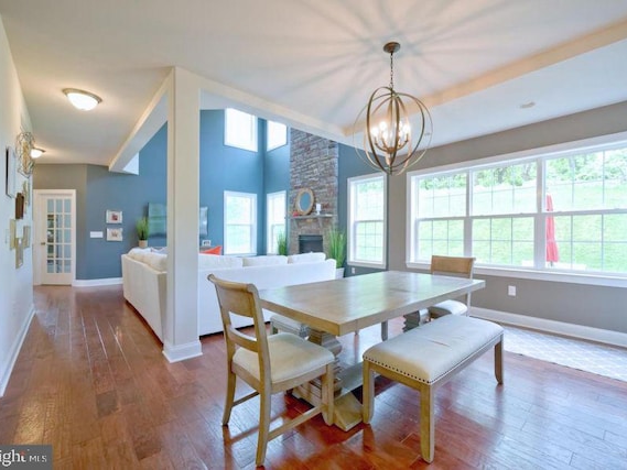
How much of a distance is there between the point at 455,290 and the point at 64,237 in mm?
7637

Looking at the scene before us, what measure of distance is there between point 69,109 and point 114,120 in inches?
17.4

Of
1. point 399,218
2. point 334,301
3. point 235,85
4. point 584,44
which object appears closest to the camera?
point 334,301

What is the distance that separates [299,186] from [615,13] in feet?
18.0

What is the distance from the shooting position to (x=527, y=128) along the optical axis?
3.55 metres

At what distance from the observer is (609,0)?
71.4 inches

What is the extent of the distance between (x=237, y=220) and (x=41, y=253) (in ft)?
13.0

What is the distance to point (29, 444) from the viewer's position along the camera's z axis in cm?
165

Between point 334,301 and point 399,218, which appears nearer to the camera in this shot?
point 334,301

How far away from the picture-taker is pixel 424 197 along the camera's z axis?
4.69 meters

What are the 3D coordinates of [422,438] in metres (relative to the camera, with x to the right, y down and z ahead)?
(0.54, 1.00, 1.48)

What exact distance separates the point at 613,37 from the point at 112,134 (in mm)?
5711

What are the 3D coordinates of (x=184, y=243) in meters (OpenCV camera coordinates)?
(-1.09, 0.08, 2.69)

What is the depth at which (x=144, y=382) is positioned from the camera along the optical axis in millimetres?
2295

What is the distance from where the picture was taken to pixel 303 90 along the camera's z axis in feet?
10.3

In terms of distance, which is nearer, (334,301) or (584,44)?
(334,301)

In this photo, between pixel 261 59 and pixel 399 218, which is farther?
pixel 399 218

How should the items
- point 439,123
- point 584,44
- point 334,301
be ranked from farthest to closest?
point 439,123
point 584,44
point 334,301

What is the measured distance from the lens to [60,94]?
3.39 meters

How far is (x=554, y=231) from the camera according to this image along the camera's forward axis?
11.1 feet

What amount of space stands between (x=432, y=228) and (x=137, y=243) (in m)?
6.15

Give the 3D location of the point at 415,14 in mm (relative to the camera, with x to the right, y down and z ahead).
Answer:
(685, -1463, 2015)

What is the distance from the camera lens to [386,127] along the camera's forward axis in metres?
2.41
